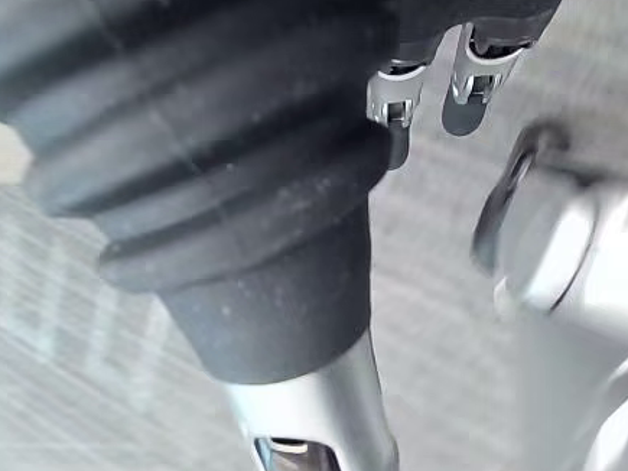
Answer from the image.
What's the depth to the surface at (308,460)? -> I'd estimate 7.3 cm.
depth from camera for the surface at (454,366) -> The depth is 64.6 cm.
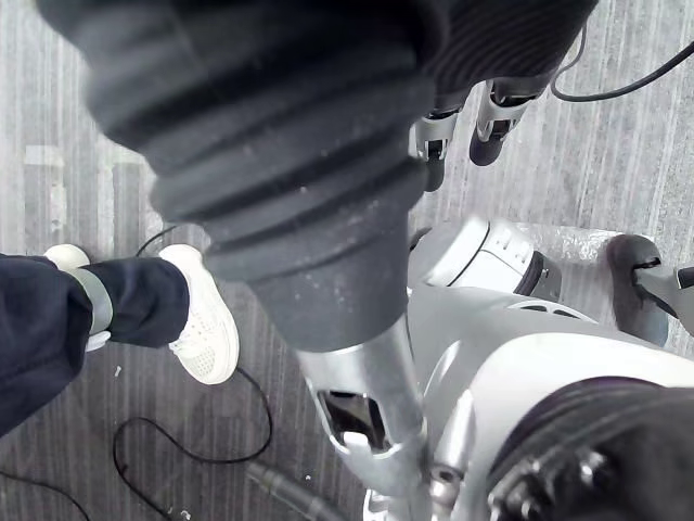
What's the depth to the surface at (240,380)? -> I'd estimate 66.4 cm.
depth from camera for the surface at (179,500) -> The depth is 71.7 cm.
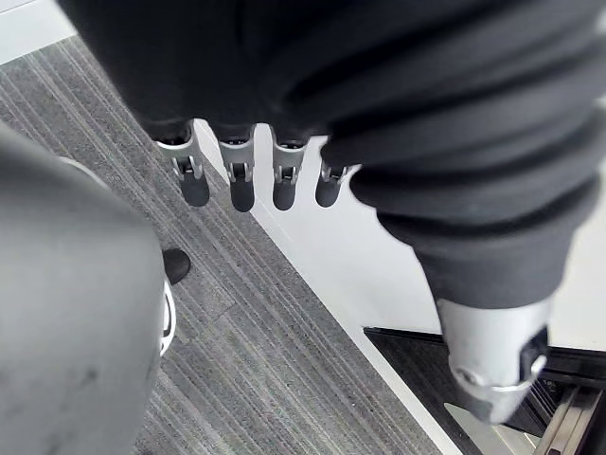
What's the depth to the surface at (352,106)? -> I'd estimate 6.0 cm.
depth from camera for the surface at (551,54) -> The depth is 4.6 cm.
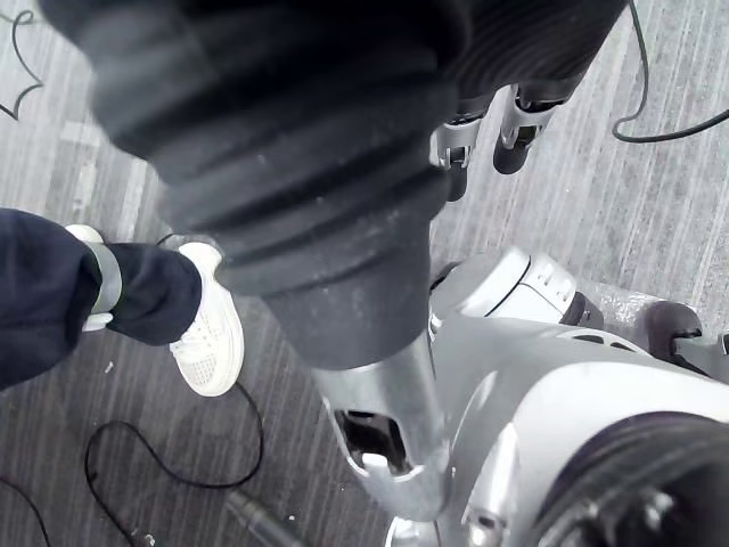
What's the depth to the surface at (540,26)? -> I'd estimate 7.3 cm.
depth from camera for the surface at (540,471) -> The depth is 9.0 cm.
